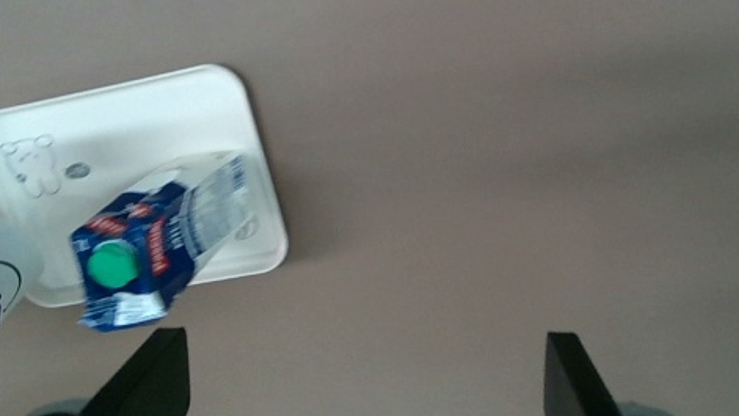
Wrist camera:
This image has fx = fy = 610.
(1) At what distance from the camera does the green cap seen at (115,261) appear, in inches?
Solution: 17 in
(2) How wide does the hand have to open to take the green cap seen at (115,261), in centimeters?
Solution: 4 cm
